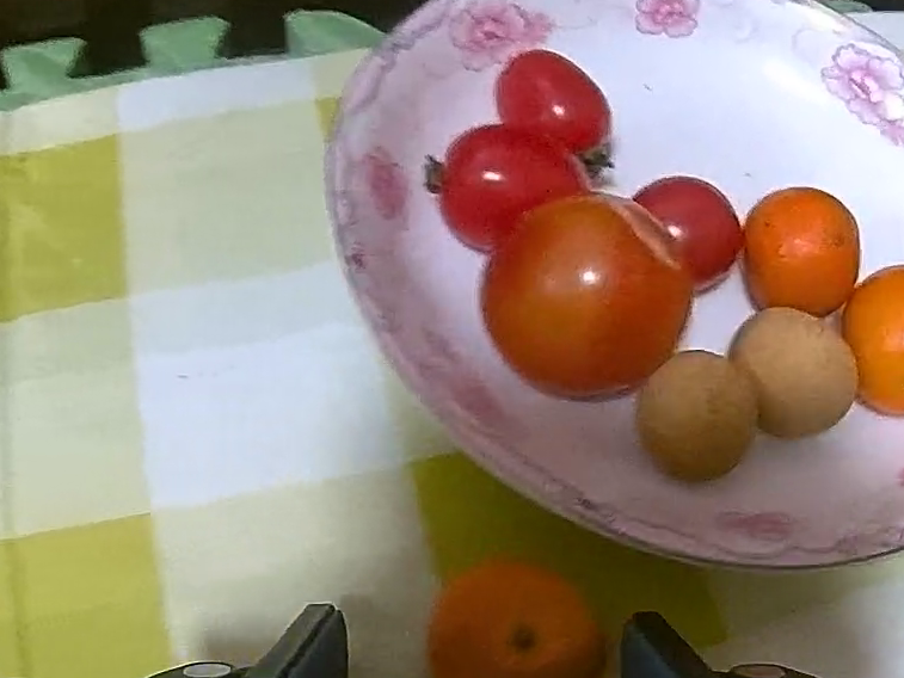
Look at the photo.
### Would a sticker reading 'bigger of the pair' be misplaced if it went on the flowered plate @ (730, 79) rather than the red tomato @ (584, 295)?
No.

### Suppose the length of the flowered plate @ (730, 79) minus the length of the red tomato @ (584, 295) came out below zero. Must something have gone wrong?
Yes.

